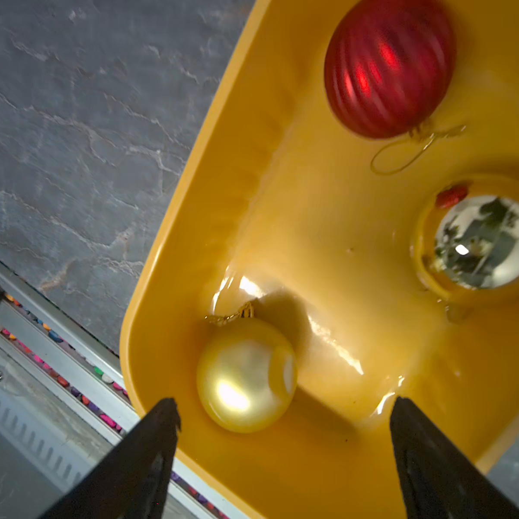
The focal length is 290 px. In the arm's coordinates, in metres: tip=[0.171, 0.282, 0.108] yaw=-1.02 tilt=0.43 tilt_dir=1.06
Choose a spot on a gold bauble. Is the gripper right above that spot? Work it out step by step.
Gold bauble: pixel (246, 373)
Spot straight below the gripper: (315, 323)
Gap right in the picture ~ -0.030 m
Gap up in the picture ~ -0.013 m
Picture right, in the arm's axes = (cos(yaw), sin(yaw)) = (cos(-1.02), sin(-1.02)) = (0.523, -0.852)
Picture up, in the arm's axes = (-sin(yaw), cos(yaw)) = (0.852, 0.523)
Move = gap right * picture right + gap up * picture up = -0.030 * (0.523, -0.852) + (-0.013) * (0.852, 0.523) = (-0.027, 0.019) m
Target = tip + move = (0.171, 0.282) + (-0.027, 0.019) = (0.144, 0.301) m
Distance to move = sqrt((-0.027)**2 + 0.019**2) = 0.033 m
Lined up (within 0.02 m)? 0.033 >= 0.02, so no
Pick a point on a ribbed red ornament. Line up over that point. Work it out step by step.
Ribbed red ornament: pixel (390, 55)
Spot straight below the gripper: (315, 323)
Gap right in the picture ~ 0.034 m
Gap up in the picture ~ 0.122 m
Picture right, in the arm's axes = (cos(yaw), sin(yaw)) = (cos(-1.02), sin(-1.02)) = (0.523, -0.852)
Picture up, in the arm's axes = (-sin(yaw), cos(yaw)) = (0.852, 0.523)
Move = gap right * picture right + gap up * picture up = 0.034 * (0.523, -0.852) + 0.122 * (0.852, 0.523) = (0.122, 0.035) m
Target = tip + move = (0.171, 0.282) + (0.122, 0.035) = (0.293, 0.317) m
Distance to move = sqrt(0.122**2 + 0.035**2) = 0.127 m
Already lined up (within 0.02 m)? 0.127 >= 0.02, so no
